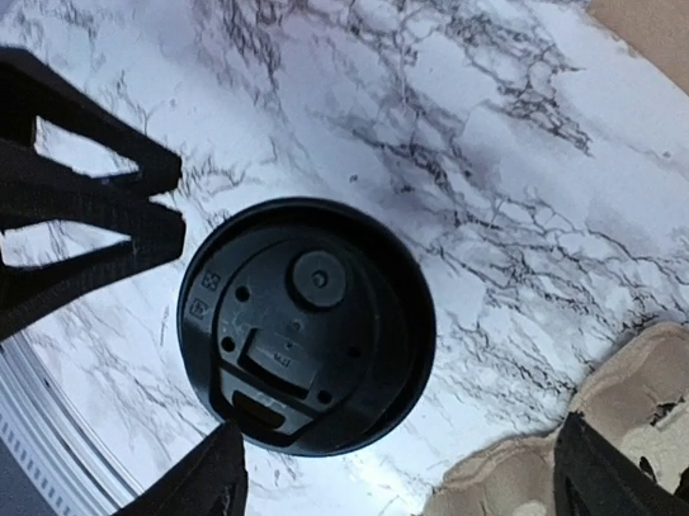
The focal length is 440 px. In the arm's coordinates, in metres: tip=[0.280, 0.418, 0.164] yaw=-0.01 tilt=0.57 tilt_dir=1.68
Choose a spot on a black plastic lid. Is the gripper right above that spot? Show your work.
Black plastic lid: at (308, 328)
Going straight down, the gripper lands at: (409, 403)
Gap right in the picture: about -0.028 m
Gap up in the picture: about 0.026 m
Picture right, in the arm's axes = (cos(yaw), sin(yaw)) = (cos(-0.01), sin(-0.01)) = (1.000, -0.010)
Picture up, in the arm's axes = (-sin(yaw), cos(yaw)) = (0.010, 1.000)
Move = gap right * picture right + gap up * picture up = -0.028 * (1.000, -0.010) + 0.026 * (0.010, 1.000) = (-0.028, 0.026) m
Target = tip + move = (0.280, 0.418) + (-0.028, 0.026) = (0.252, 0.444) m
Length of the move = sqrt((-0.028)^2 + 0.026^2) = 0.038 m
Lined up (within 0.02 m)? 0.038 >= 0.02, so no
